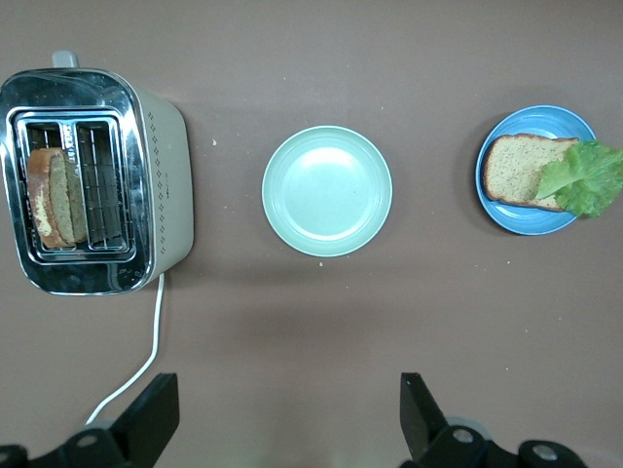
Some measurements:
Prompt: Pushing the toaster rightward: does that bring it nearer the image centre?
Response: Yes.

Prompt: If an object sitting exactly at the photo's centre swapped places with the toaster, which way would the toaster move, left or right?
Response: Right.

